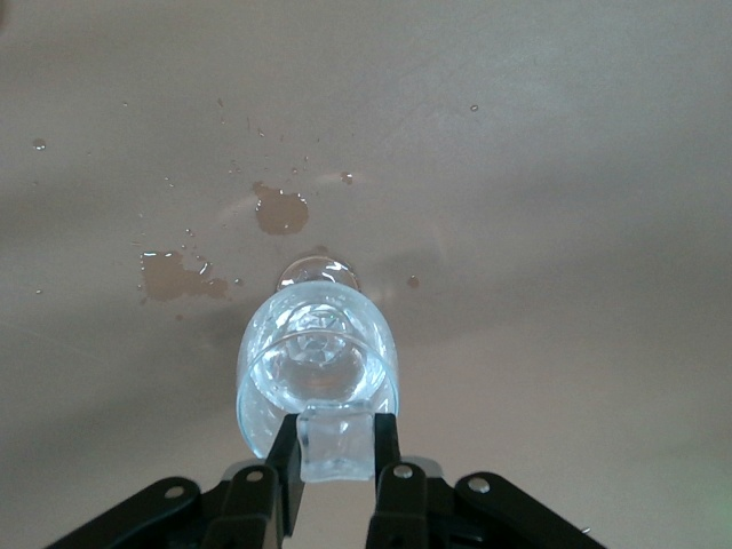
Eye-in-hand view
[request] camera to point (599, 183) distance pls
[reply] 37.0 centimeters
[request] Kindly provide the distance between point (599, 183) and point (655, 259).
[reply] 8.8 centimeters
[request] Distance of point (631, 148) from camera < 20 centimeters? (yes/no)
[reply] no
